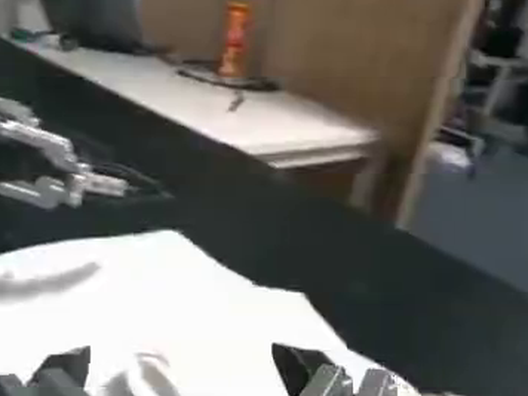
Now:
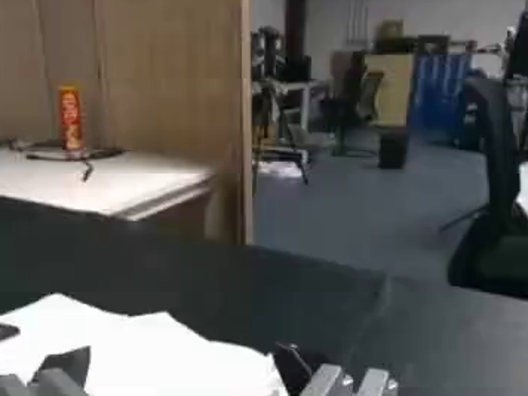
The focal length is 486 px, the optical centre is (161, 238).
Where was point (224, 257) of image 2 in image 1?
[379, 241]
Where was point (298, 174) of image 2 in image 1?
[465, 163]
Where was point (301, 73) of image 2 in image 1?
[507, 47]
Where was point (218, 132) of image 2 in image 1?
[395, 92]
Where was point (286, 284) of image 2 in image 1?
[456, 300]
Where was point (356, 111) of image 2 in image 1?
out of view
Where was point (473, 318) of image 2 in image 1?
out of view
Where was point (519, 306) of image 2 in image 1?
out of view
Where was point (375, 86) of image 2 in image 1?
out of view
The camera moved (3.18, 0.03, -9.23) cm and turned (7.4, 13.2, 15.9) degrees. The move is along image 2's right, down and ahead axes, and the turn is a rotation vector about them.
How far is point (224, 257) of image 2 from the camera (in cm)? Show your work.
Same point in image 1: (379, 241)
Lens distortion: small
With the camera's turn undone = (379, 241) rotated by (-7.4, -13.2, -15.9) degrees = (258, 260)
Shift in x = 258 - 224 = 34 px
Pixels from centre = 258 - 161 = 97 px
Depth = (focal length * move right - pixels from centre * move ahead) / shift = (486 * 3.18 - 97 * (-9.23)) / 34 = (1545.48 - (-895.31)) / 34 = 2440.79 / 34 = 71.8 cm
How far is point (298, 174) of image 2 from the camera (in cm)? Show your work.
Same point in image 1: (465, 163)
Lens distortion: small
With the camera's turn undone = (465, 163) rotated by (-7.4, -13.2, -15.9) degrees = (304, 174)
Shift in x = 304 - 298 = 6 px, too small to triangulate
Depth by eye ≈ 461.1 cm
